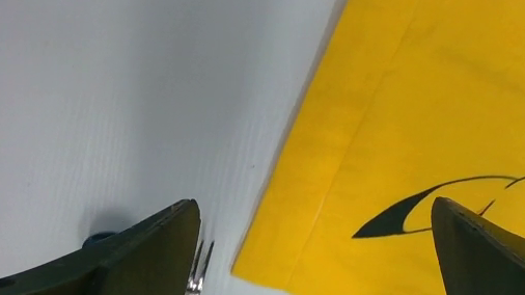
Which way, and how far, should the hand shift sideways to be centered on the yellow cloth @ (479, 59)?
4.6 in to the right.
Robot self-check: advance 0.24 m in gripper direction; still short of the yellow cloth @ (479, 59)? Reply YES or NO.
NO.
